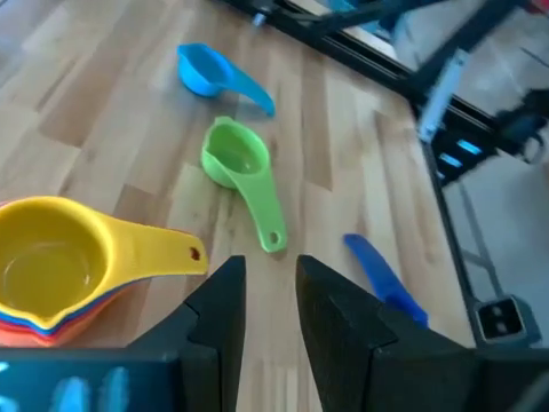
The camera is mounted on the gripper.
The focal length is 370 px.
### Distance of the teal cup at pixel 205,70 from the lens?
Roughly 40.3 cm.

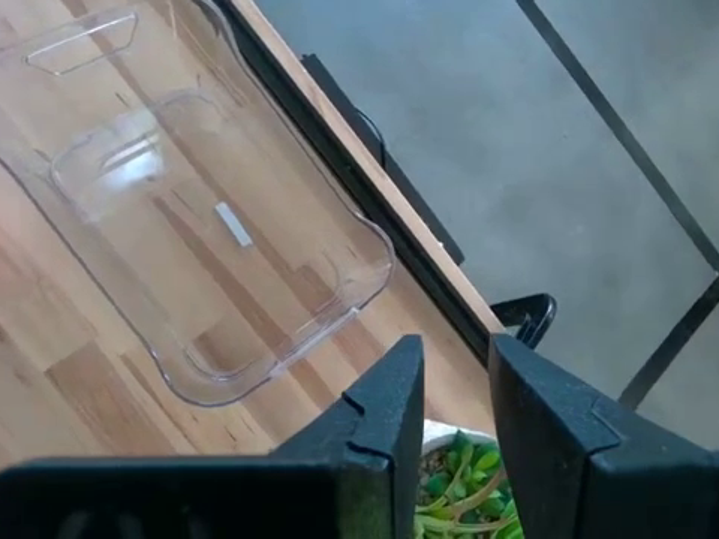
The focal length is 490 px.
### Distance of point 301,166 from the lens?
Roughly 45.6 cm.

